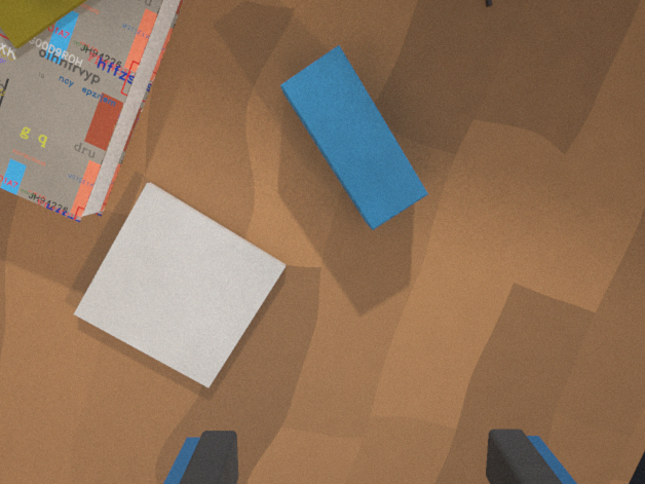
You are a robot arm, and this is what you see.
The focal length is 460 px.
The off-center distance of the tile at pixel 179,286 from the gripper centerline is nine centimetres left.
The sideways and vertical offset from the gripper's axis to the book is thirteen centimetres left and eleven centimetres up.
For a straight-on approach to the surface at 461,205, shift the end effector seven centimetres right and five centimetres up.
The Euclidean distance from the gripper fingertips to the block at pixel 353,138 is fifteen centimetres.
